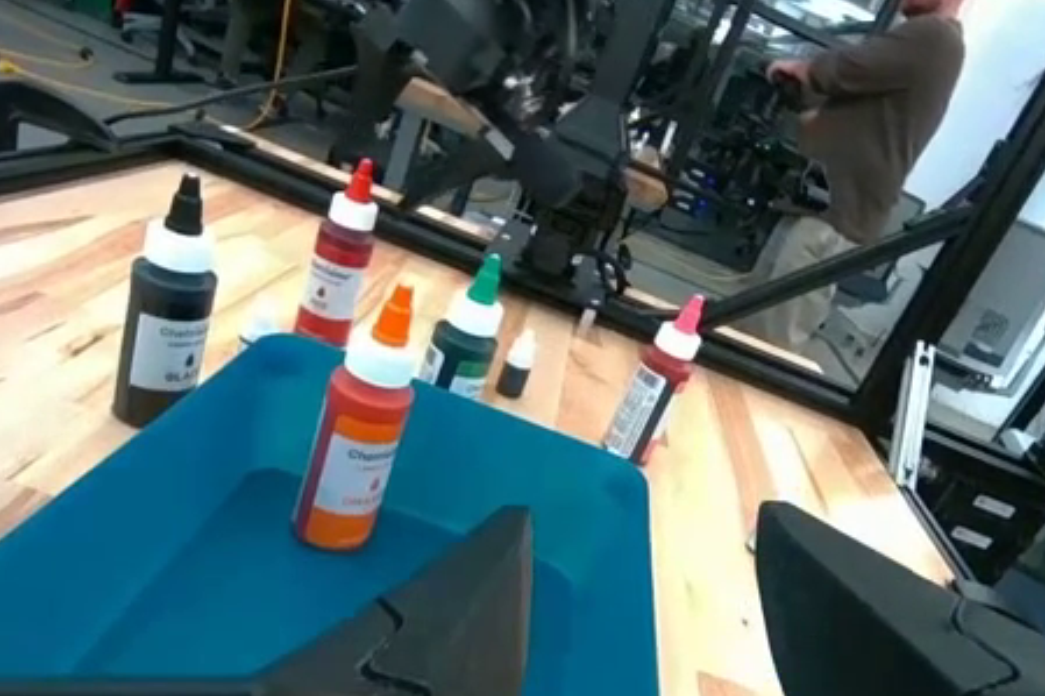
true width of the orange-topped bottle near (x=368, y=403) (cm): 3.2
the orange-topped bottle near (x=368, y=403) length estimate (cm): 11.8
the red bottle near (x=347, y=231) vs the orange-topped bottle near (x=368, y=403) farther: red bottle
